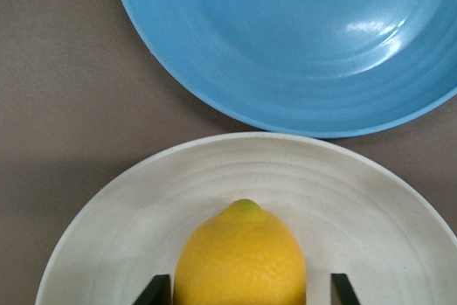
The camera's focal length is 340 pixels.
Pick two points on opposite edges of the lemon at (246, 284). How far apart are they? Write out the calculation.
True size ≈ 5.7 cm
Endpoints: (174, 284), (306, 284)
Size in the image = 306 - 174 = 132 px
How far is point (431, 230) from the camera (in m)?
0.15
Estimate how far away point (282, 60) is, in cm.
16.2
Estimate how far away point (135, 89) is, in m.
0.17
